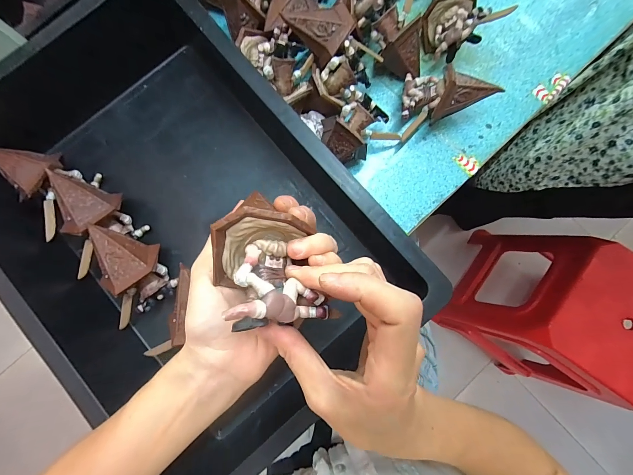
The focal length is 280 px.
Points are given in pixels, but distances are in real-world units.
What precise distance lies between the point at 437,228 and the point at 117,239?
3.256 feet

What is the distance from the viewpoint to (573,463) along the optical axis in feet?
3.105

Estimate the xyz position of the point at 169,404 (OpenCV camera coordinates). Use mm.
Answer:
(-91, 103, 172)

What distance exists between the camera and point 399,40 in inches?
12.25

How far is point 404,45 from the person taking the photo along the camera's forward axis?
31.9 cm

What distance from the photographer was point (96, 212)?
0.294m

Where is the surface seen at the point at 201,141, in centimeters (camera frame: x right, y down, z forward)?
(-14.6, -12.2, 35.3)

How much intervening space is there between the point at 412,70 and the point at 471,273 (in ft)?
2.428

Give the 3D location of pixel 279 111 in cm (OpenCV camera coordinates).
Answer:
(-3.5, -12.0, 26.4)

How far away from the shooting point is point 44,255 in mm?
323

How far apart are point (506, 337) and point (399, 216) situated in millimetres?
628

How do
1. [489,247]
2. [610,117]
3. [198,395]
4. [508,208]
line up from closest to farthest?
[198,395]
[610,117]
[508,208]
[489,247]

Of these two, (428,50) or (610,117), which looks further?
(428,50)

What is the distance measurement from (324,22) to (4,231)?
0.407 m

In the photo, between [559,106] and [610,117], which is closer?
[610,117]

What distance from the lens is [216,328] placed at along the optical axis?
0.164m

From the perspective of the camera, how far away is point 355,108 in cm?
31.0

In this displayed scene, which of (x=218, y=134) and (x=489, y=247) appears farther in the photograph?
(x=489, y=247)

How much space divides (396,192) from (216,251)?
25.2 centimetres

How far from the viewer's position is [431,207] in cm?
34.7

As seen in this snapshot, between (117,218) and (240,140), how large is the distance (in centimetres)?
17.1

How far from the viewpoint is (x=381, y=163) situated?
0.352 metres

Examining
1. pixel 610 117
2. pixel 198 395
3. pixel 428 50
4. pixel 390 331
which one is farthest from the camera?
pixel 428 50
